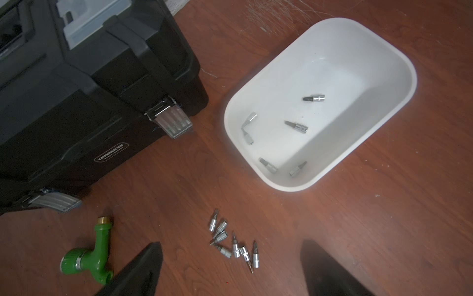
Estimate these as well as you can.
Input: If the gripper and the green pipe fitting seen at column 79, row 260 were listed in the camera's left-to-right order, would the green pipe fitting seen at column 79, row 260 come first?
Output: yes
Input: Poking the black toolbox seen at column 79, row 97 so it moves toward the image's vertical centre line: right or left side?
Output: left
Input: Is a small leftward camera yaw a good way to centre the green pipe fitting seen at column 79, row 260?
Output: yes
